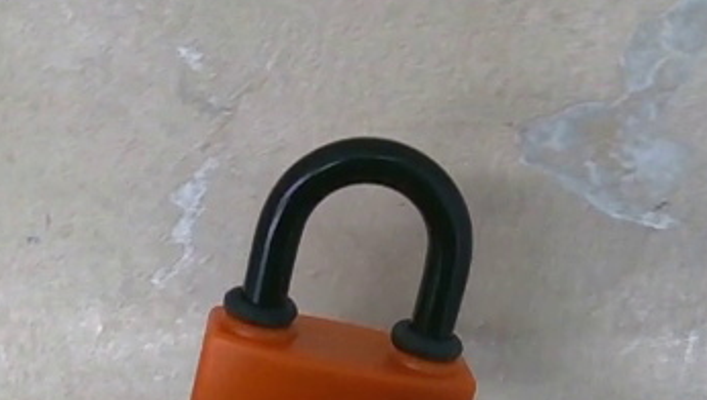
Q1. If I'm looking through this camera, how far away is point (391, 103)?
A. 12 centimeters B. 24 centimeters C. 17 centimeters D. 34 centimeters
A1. C

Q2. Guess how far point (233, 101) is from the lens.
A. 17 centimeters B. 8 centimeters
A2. A

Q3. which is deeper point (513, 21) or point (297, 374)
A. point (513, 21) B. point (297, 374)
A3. A

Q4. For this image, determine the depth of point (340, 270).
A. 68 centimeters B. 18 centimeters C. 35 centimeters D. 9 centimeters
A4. B

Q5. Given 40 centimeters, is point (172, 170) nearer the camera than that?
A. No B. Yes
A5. B

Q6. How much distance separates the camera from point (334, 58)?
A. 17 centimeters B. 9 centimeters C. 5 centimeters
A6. A

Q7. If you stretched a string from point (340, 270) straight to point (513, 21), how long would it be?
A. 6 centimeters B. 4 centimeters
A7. A

